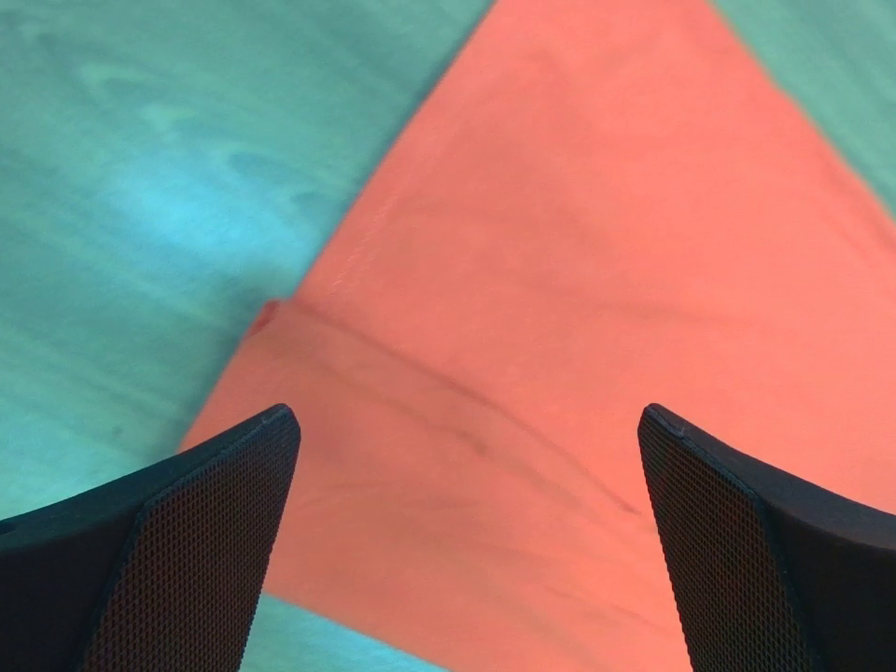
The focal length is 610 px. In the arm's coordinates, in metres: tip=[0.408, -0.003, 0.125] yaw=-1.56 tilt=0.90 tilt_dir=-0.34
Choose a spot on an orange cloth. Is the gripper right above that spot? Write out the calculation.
Orange cloth: at (618, 248)
Going straight down, the gripper lands at: (372, 379)
Error right in the image ≈ 0.118 m
Error up in the image ≈ 0.058 m
Image right, in the arm's axes = (cos(yaw), sin(yaw)) = (cos(-1.56), sin(-1.56)) = (0.011, -1.000)
Image up, in the arm's axes = (-sin(yaw), cos(yaw)) = (1.000, 0.011)
Move = error right × image right + error up × image up = 0.118 × (0.011, -1.000) + 0.058 × (1.000, 0.011) = (0.059, -0.117) m
New position = tip + move = (0.408, -0.003) + (0.059, -0.117) = (0.467, -0.120) m
Distance to move = √(0.059² + (-0.117)²) = 0.131 m
Lined up (within 0.02 m)? 0.131 ≥ 0.02, so no
